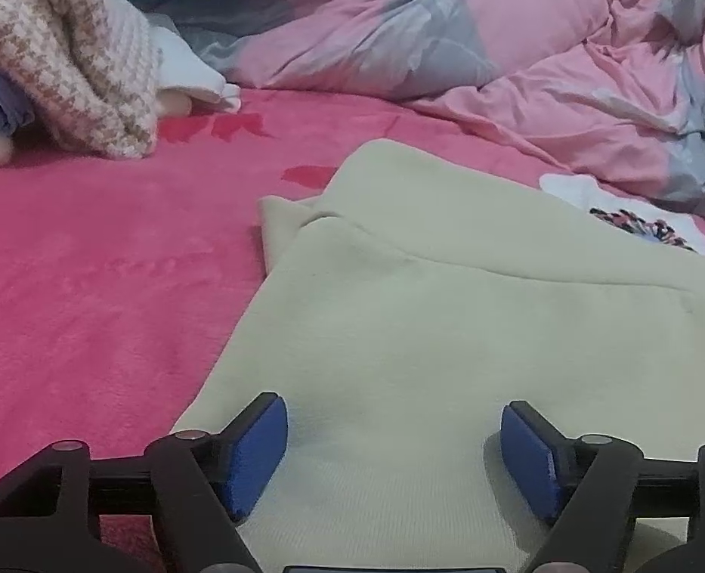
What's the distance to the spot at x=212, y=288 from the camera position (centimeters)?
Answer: 21.1 cm
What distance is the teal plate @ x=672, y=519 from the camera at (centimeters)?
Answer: not visible
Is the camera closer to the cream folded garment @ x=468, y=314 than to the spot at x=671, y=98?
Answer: yes
